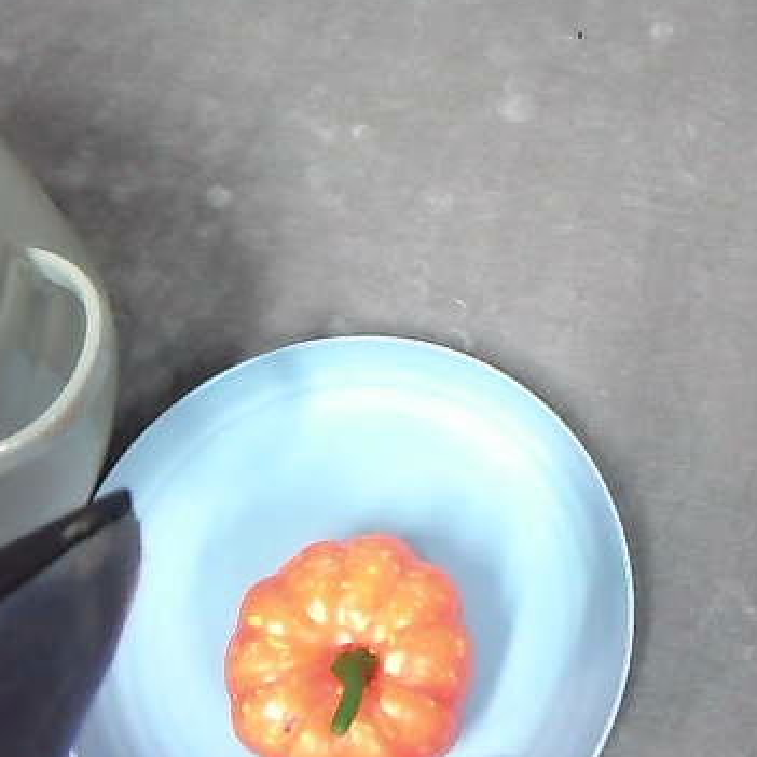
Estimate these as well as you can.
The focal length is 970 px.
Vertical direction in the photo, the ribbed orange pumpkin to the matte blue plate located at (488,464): up.
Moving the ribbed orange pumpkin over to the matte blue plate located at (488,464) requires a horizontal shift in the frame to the right.
